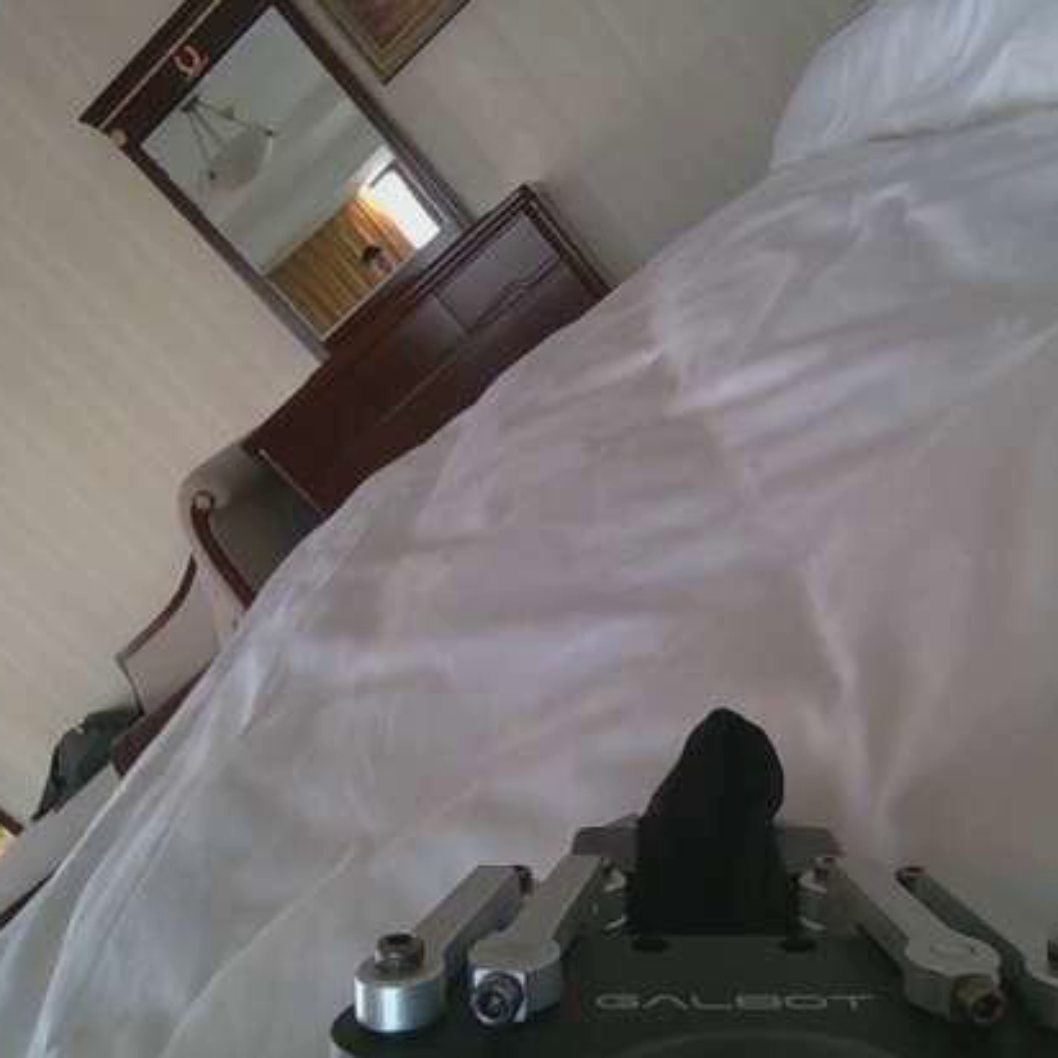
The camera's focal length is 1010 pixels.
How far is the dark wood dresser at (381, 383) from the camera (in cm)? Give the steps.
Real size: about 114.7 cm
Edges: (273, 468), (569, 238)
Size in pixels = sqrt((569 - 273)^2 + (468 - 238)^2) = 375 px
Distance = focal length * real size / size in pixels = 1010 * 114.7 / 375 = 308.9 cm
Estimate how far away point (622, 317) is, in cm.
109.5
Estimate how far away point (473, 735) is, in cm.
42.2
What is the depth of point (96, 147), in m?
3.13
